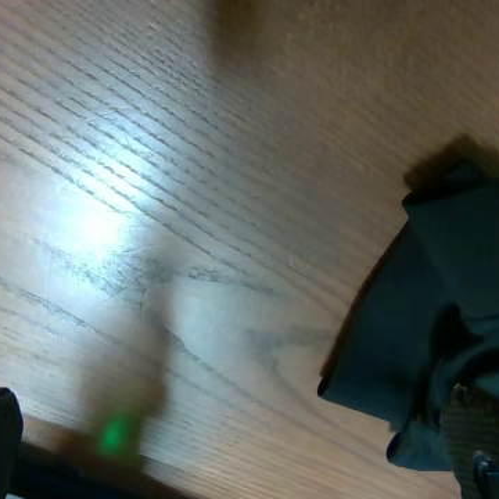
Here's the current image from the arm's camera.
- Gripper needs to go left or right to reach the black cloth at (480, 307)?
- right
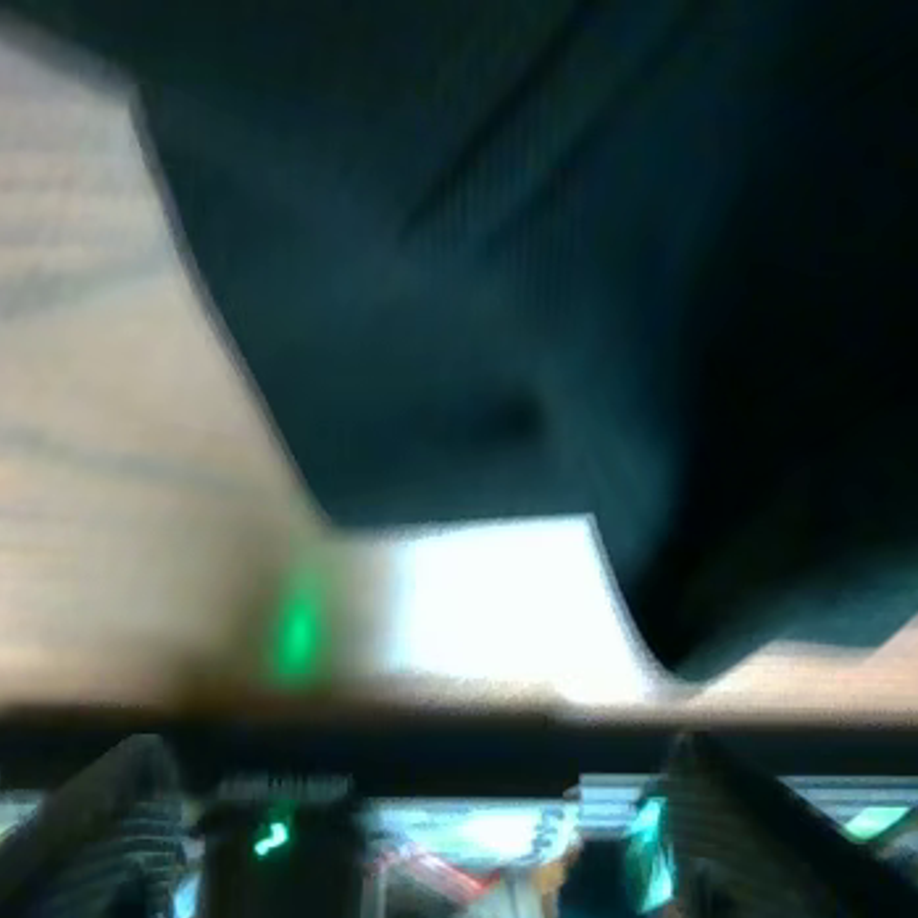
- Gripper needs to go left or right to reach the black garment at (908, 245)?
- right
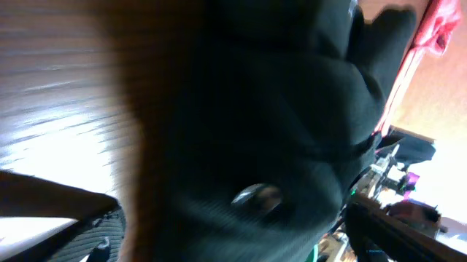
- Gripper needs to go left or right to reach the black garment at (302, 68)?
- right
